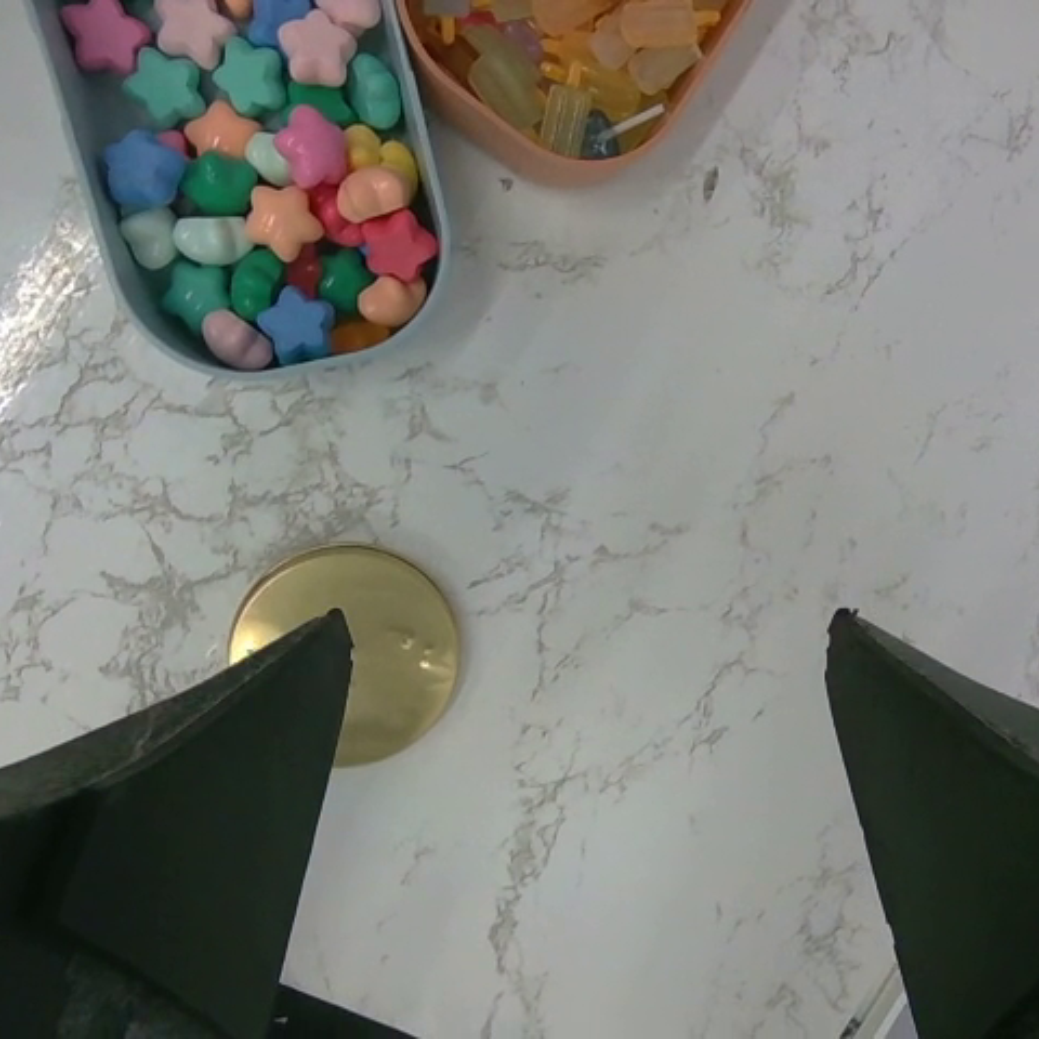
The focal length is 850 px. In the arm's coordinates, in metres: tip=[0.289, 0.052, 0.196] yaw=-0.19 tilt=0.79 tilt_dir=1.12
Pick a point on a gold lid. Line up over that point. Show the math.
Gold lid: pixel (399, 615)
Going straight down, the gripper lands at: (468, 527)
Error right in the image ~ -0.027 m
Error up in the image ~ -0.032 m
Image right, in the arm's axes = (cos(yaw), sin(yaw)) = (cos(-0.19), sin(-0.19)) = (0.982, -0.189)
Image up, in the arm's axes = (-sin(yaw), cos(yaw)) = (0.189, 0.982)
Move = error right * image right + error up * image up = -0.027 * (0.982, -0.189) + (-0.032) * (0.189, 0.982) = (-0.033, -0.026) m
Target = tip + move = (0.289, 0.052) + (-0.033, -0.026) = (0.256, 0.026) m
Length of the move = sqrt((-0.033)**2 + (-0.026)**2) = 0.042 m
Lined up to begin with (within 0.02 m)? 0.042 >= 0.02, so no
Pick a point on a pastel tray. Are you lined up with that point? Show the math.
Pastel tray: pixel (96, 109)
Going straight down, the gripper lands at: (468, 527)
Error right in the image ~ -0.115 m
Error up in the image ~ 0.137 m
Image right, in the arm's axes = (cos(yaw), sin(yaw)) = (cos(-0.19), sin(-0.19)) = (0.982, -0.189)
Image up, in the arm's axes = (-sin(yaw), cos(yaw)) = (0.189, 0.982)
Move = error right * image right + error up * image up = -0.115 * (0.982, -0.189) + 0.137 * (0.189, 0.982) = (-0.087, 0.156) m
Target = tip + move = (0.289, 0.052) + (-0.087, 0.156) = (0.202, 0.208) m
Length of the move = sqrt((-0.087)**2 + 0.156**2) = 0.179 m
Lined up (within 0.02 m)? 0.179 >= 0.02, so no
